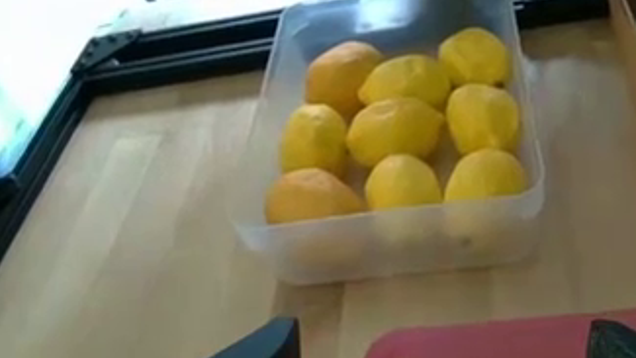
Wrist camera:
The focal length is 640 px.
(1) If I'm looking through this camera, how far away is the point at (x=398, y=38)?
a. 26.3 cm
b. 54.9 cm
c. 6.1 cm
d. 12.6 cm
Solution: b
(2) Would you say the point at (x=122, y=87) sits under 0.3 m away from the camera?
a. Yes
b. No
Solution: b
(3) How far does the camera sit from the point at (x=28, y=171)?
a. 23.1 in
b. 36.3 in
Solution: a
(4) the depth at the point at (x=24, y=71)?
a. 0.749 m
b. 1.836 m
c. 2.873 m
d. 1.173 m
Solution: c
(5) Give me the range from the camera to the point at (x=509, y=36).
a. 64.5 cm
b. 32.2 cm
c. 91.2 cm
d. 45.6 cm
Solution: d
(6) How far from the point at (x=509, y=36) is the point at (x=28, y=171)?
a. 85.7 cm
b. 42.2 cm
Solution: b
